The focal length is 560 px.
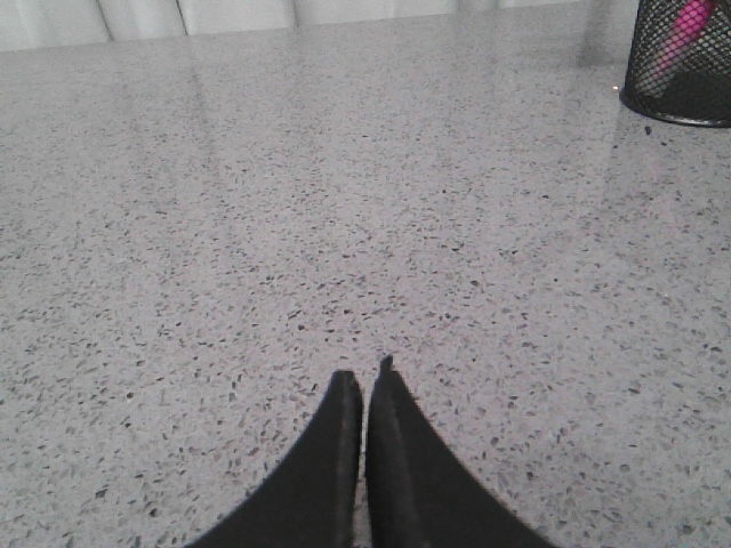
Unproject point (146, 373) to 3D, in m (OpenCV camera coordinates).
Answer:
(-0.072, 0.040, 0.187)

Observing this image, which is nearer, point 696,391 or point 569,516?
point 569,516

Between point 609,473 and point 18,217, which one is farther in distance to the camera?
point 18,217

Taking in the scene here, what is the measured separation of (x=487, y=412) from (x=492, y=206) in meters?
0.11

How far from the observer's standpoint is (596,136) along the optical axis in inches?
11.75

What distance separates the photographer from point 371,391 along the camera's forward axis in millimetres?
101

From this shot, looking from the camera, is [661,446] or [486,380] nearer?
[661,446]

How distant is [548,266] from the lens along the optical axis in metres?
0.22

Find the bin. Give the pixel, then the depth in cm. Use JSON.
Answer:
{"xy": [684, 67], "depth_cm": 30.4}

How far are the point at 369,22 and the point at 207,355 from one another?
0.43 metres

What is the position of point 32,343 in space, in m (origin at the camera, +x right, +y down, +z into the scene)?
(-0.120, 0.033, 0.204)

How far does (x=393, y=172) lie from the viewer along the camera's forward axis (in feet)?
0.94

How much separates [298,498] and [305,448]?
0.50 inches

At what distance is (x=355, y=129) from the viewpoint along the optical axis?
1.102 feet

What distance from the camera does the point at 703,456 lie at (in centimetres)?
14.7

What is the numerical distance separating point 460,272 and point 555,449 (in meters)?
0.08

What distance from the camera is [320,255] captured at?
234 mm

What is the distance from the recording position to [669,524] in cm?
13.3
